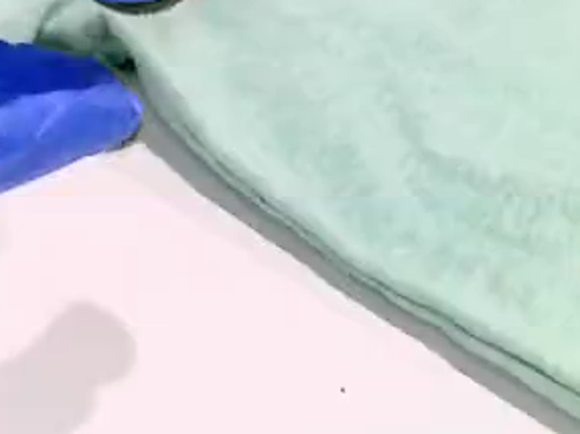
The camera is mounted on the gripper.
What's the camera's distance to the spot at (416, 404)? Answer: 14.3 centimetres.
Determine whether the spot at (366, 309) is positioned at a distance of less than 7.6 centimetres from the camera. Answer: No.
What's the camera-distance offset of the spot at (67, 248) beyond the spot at (134, 414)? Answer: 2.6 centimetres.
How far into the scene is the spot at (183, 384), counting from the camera? Answer: 14.5 centimetres.
Quick sanity check: the spot at (74, 341) more than 24 centimetres out from the camera? Answer: No.
From where this photo was taken, how far away is the spot at (254, 396)? Answer: 14.4 centimetres.
If you stretched a string from the spot at (134, 414) straight to the spot at (366, 309), how long would it be? Answer: 4.3 centimetres.
